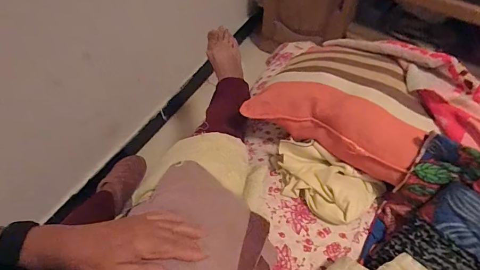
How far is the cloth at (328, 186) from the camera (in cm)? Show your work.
Edge pixels: (279, 142), (375, 202)
Physical size ≈ 20.5 cm
Apparent size = √((375 − 279)² + (202 − 142)²) = 113 px
Focal length ≈ 340 px
Depth = focal length × physical size / apparent size = 340 × 20.5 / 113 = 61.7 cm
